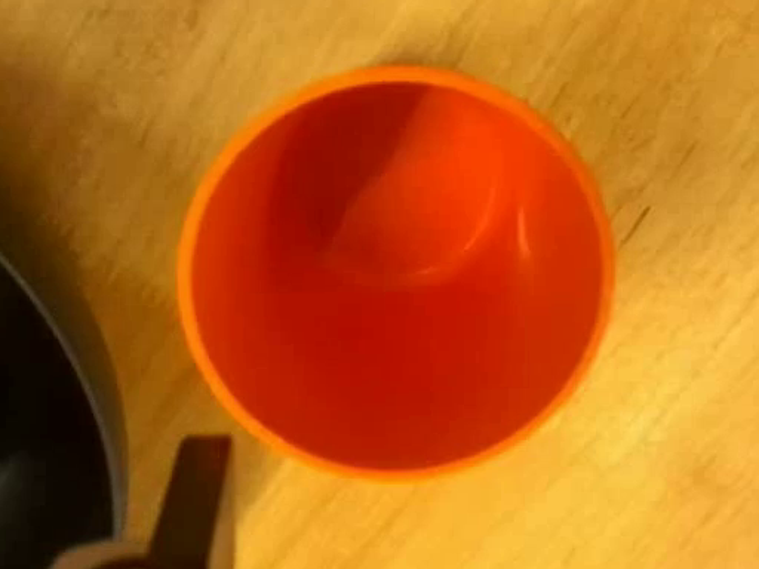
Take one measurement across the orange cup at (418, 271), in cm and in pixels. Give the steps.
Real size ≈ 7.7 cm
Opposite edges: (180, 271), (612, 271)
Apparent size = 612 - 180 = 432 px
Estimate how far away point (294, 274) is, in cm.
25.9
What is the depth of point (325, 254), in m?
0.275
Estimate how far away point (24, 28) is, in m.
0.265
